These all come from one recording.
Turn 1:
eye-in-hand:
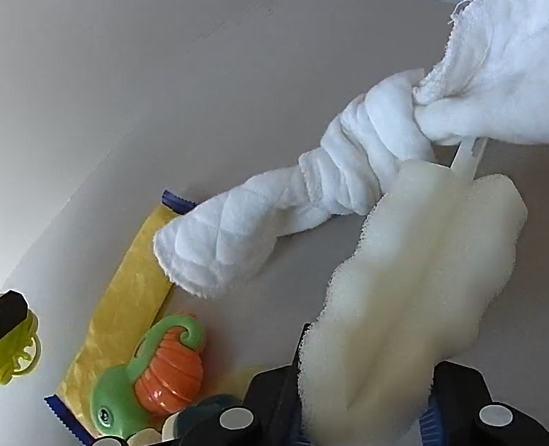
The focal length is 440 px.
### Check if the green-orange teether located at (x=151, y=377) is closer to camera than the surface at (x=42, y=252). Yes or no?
yes

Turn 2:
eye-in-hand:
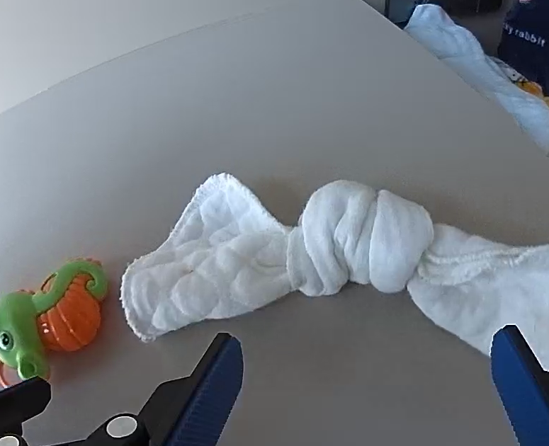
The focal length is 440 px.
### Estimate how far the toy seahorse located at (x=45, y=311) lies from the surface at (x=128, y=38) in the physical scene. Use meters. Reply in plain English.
About 0.263 meters, straight-line.

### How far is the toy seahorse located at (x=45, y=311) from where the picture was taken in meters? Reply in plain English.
Depth: 0.187 meters.

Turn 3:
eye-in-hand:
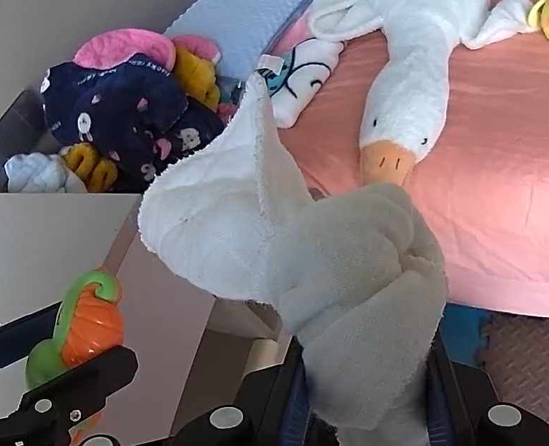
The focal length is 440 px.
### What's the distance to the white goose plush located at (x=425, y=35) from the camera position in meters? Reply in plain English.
Depth: 0.689 meters.

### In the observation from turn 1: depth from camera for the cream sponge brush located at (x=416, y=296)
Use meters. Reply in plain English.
0.098 meters from the camera.

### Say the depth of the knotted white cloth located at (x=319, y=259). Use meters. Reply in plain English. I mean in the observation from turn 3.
Approximately 0.100 meters.

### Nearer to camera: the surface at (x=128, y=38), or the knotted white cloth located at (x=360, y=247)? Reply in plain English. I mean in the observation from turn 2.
The knotted white cloth located at (x=360, y=247) is closest.

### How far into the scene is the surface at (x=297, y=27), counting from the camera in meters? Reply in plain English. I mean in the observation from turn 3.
0.866 meters, roughly.

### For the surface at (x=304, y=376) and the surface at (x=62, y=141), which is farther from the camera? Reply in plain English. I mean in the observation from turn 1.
the surface at (x=62, y=141)

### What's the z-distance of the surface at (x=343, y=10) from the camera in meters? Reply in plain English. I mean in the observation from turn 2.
Around 0.365 meters.

